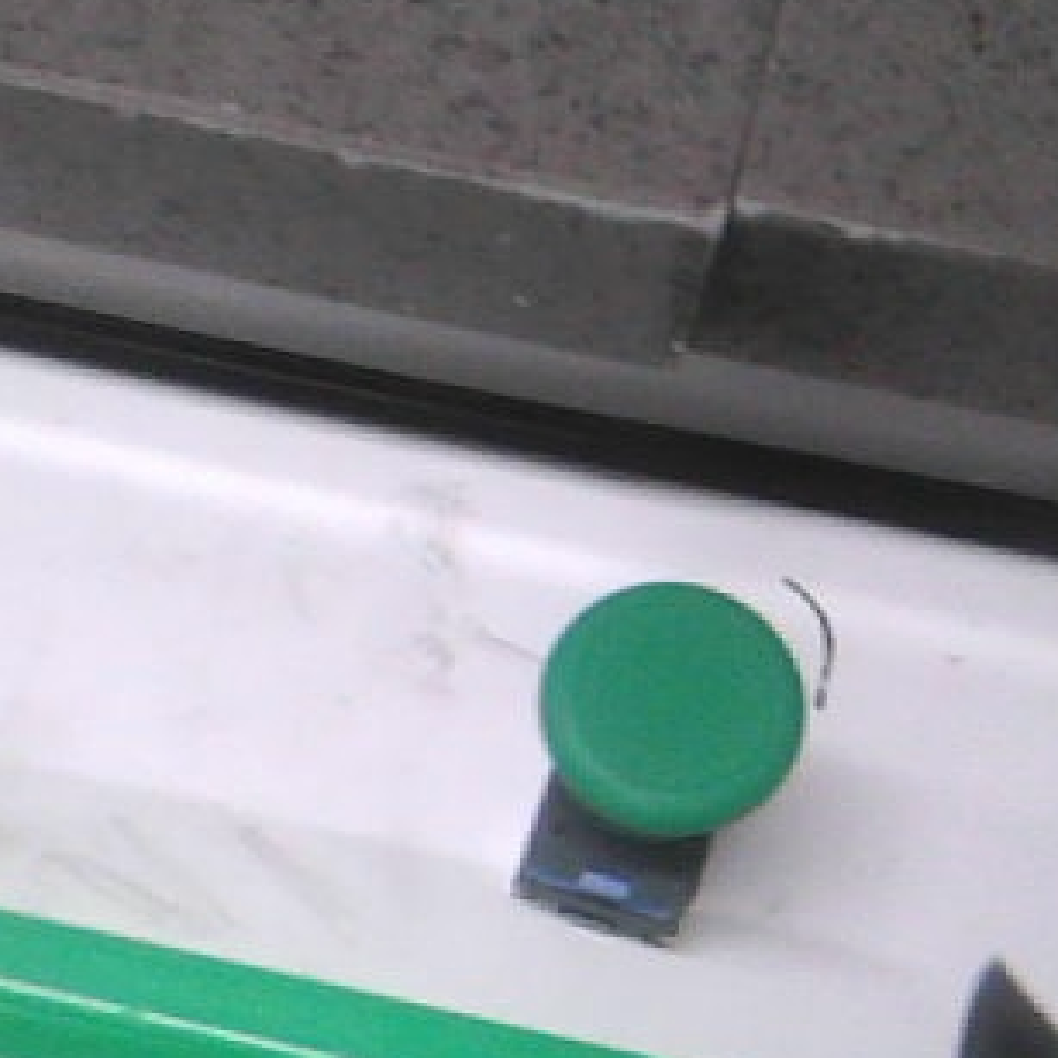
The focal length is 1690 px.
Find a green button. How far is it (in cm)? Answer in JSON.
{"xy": [673, 704], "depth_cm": 24.2}
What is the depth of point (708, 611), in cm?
24.7
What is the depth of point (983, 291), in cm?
25.3
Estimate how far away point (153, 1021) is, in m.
0.27
